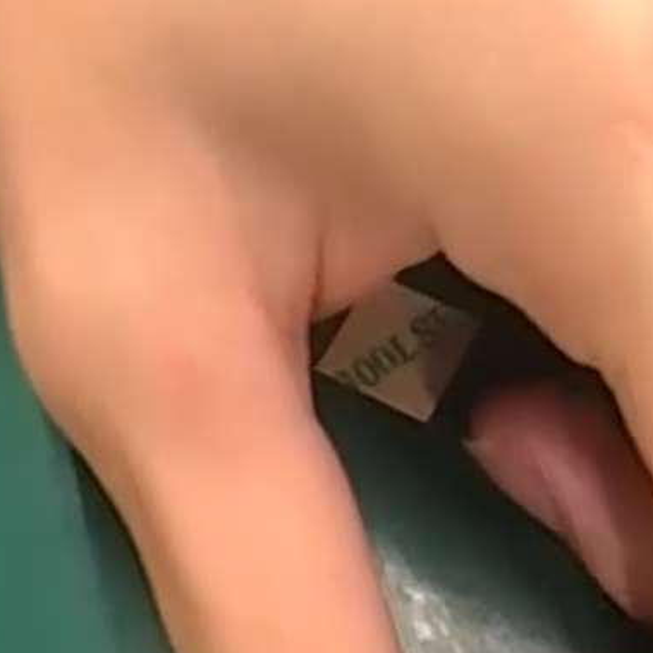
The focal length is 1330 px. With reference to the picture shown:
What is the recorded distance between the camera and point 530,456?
141mm

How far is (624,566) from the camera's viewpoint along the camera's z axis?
0.140m

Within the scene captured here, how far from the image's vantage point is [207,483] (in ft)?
0.378

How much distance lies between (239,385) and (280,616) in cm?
2.0

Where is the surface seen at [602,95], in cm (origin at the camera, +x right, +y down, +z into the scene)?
(1.9, -1.6, 9.0)

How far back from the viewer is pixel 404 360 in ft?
0.536

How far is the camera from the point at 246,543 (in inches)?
4.51

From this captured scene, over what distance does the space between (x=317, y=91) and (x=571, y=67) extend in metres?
0.023

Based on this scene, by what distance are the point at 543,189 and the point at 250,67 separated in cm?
2.9

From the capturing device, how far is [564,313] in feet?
0.321

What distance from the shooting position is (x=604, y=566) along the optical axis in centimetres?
14.1

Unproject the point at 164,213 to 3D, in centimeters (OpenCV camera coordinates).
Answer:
(-1.4, -1.0, 11.5)

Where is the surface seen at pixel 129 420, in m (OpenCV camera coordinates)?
(-0.017, 0.008, 0.116)

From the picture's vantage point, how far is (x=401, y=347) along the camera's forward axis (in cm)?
16.4

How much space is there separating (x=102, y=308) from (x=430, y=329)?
5.9 centimetres

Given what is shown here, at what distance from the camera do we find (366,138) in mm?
103
